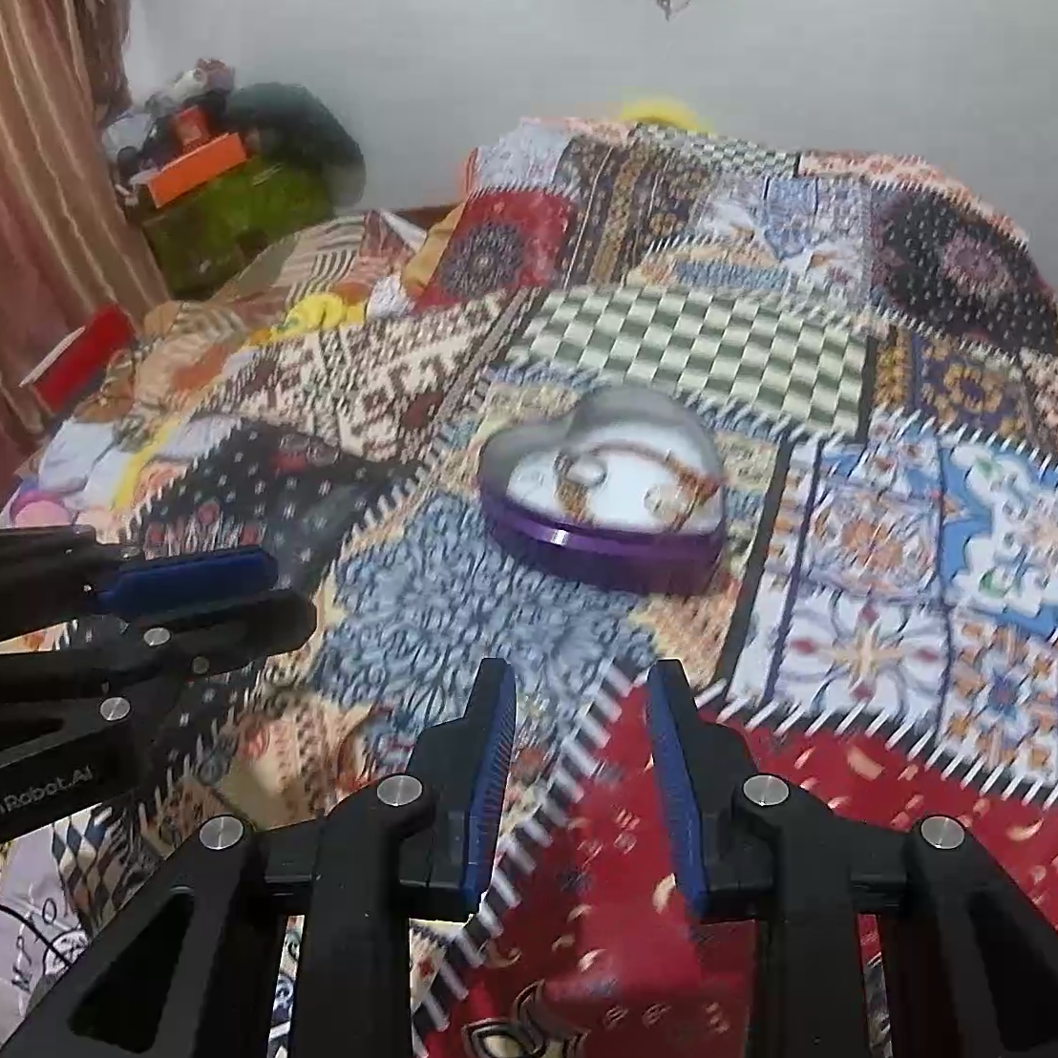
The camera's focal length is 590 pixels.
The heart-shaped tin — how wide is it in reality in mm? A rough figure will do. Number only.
96
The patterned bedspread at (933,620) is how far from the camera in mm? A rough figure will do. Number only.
200
